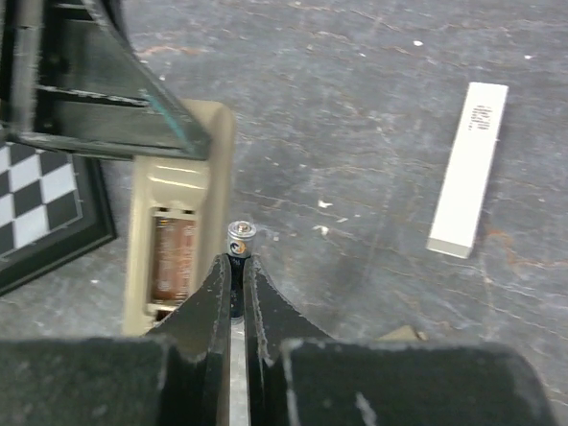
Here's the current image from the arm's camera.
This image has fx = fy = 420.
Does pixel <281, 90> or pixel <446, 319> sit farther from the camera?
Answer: Pixel <281, 90>
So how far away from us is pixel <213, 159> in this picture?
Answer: Approx. 20.2 centimetres
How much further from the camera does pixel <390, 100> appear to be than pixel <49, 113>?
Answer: Approx. 22.9 centimetres
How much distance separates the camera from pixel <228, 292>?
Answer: Approx. 10.7 centimetres
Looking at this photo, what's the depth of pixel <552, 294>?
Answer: Approx. 30.7 centimetres
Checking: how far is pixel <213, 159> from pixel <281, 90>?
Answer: Approx. 26.4 centimetres
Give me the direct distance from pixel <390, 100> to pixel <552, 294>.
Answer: Approx. 21.2 centimetres
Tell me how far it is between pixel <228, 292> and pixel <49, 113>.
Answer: Approx. 13.6 centimetres
